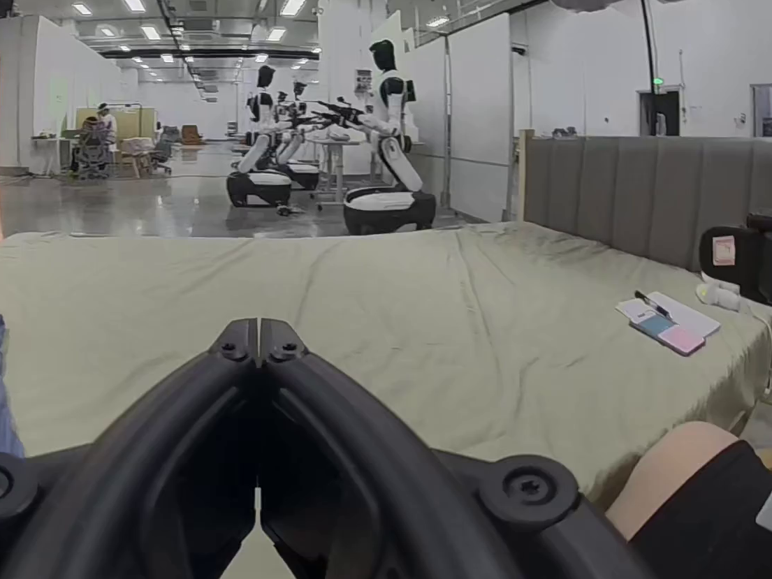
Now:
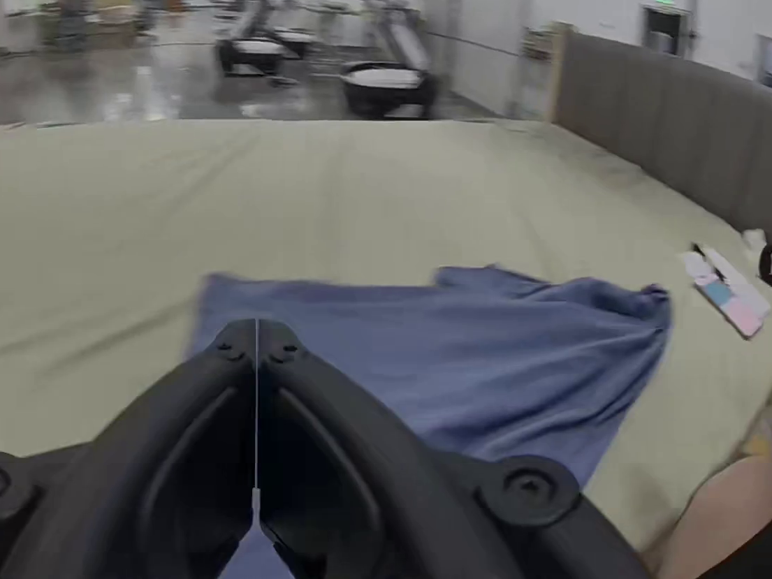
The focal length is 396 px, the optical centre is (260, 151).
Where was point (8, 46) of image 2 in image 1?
[30, 167]
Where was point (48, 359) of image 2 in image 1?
[83, 371]
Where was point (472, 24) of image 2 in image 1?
[465, 142]
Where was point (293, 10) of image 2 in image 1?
[300, 143]
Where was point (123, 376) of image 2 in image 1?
[137, 381]
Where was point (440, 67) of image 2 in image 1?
[438, 186]
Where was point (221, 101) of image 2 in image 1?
[231, 230]
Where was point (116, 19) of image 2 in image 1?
[135, 149]
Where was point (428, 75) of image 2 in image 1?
[423, 195]
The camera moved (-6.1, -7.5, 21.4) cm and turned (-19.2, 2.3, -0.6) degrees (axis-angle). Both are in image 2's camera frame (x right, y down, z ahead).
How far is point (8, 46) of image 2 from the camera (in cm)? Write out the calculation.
Same point in image 1: (30, 167)
Lens distortion: too large to triangulate
Estimated depth ≈ 612.2 cm
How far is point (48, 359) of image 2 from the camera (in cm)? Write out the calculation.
Same point in image 1: (83, 371)
Lens distortion: too large to triangulate
Estimated depth ≈ 34.1 cm
